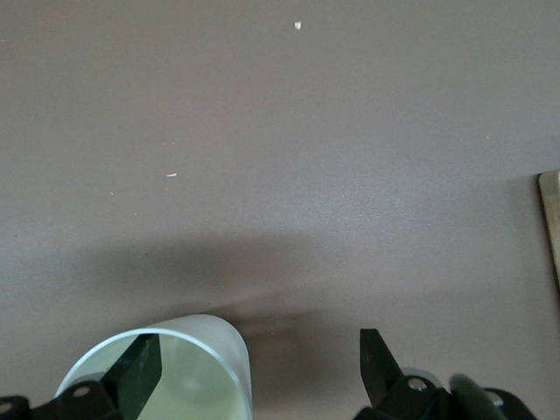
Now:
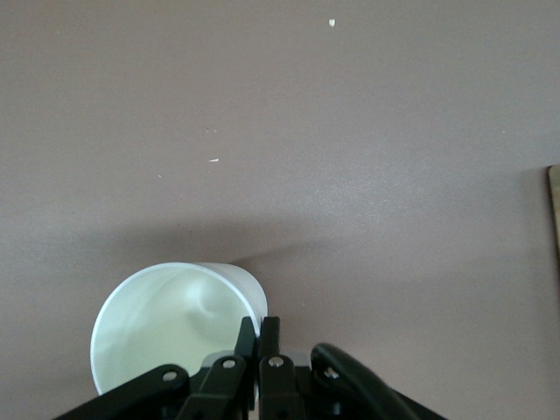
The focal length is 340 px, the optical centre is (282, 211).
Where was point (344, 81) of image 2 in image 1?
[312, 87]
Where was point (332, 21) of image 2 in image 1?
[297, 24]
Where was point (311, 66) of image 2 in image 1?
[277, 72]
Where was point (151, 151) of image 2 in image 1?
[103, 167]
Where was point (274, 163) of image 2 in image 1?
[237, 176]
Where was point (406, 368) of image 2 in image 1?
hidden
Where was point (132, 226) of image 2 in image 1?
[81, 249]
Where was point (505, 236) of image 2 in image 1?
[495, 252]
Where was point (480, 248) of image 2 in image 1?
[468, 266]
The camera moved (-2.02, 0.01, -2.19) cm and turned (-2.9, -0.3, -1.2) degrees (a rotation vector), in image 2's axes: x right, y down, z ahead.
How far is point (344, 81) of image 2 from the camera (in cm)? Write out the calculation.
Match in image 1: (312, 87)
Lens distortion: small
Without the rotation = (312, 87) rotated by (2.9, 0.3, 1.2) degrees = (317, 68)
Disparity in x = 317 - 344 = -27 px
Pixels from centre = 317 - 282 = 35 px
Depth = (focal length × move right - pixels from centre × move ahead) / disparity = (340 × (-2.02) - 35 × (-2.19)) / (-27) = (-686.8 - (-76.65)) / (-27) = -610.15 / (-27) = 22.6 cm
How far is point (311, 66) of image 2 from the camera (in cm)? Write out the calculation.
Match in image 1: (277, 72)
Lens distortion: small
Without the rotation = (277, 72) rotated by (2.9, 0.3, 1.2) degrees = (282, 51)
Disparity in x = 282 - 311 = -29 px
Pixels from centre = 282 - 282 = 0 px
Depth = (focal length × move right - pixels from centre × move ahead) / disparity = (340 × (-2.02) - 0 × (-2.19)) / (-29) = (-686.8 - 0) / (-29) = -686.8 / (-29) = 23.7 cm
